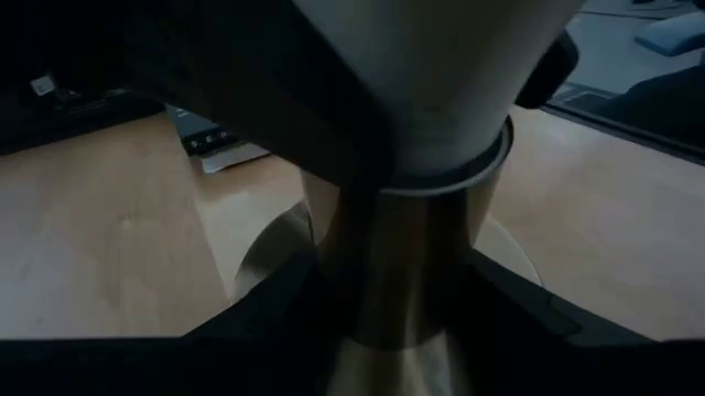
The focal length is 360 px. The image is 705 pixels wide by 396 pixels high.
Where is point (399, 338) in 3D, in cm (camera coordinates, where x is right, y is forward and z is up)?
(1.1, 9.0, -3.5)

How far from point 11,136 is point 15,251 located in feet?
0.557

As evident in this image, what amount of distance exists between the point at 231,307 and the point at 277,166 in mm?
169

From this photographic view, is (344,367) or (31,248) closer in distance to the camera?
(344,367)

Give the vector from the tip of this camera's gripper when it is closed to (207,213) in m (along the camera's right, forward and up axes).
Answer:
(-0.090, 0.084, 0.012)

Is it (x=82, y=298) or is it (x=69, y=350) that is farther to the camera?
(x=82, y=298)

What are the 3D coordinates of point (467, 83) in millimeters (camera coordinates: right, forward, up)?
(16, 50, 16)

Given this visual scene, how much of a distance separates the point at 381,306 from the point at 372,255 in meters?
0.017

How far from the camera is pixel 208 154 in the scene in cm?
23.1

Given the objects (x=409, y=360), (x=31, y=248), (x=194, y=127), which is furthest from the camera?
(x=194, y=127)

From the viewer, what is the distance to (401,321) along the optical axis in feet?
0.278

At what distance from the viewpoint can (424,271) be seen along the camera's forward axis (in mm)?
73

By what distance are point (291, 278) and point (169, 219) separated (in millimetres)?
142

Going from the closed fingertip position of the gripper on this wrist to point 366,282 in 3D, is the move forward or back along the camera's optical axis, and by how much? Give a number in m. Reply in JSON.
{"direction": "back", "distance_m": 0.033}

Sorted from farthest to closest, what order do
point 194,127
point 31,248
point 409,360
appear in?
point 194,127 → point 31,248 → point 409,360

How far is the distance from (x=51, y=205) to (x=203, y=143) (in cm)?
9.9

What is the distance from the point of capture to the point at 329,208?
0.222 ft

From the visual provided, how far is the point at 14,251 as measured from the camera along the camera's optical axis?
0.187 meters

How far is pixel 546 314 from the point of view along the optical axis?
2.61 inches

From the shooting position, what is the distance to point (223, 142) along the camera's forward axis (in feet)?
0.772

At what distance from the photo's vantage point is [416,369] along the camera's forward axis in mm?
92

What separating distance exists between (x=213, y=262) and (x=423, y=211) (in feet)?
0.427

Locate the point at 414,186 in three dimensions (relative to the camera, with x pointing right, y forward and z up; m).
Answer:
(0.010, 0.059, 0.002)

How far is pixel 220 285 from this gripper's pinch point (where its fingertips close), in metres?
0.081

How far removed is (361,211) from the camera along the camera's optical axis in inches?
2.50

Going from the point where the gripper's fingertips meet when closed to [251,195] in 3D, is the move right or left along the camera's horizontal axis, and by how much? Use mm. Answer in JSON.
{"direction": "left", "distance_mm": 70}

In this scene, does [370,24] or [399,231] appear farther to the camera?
[399,231]
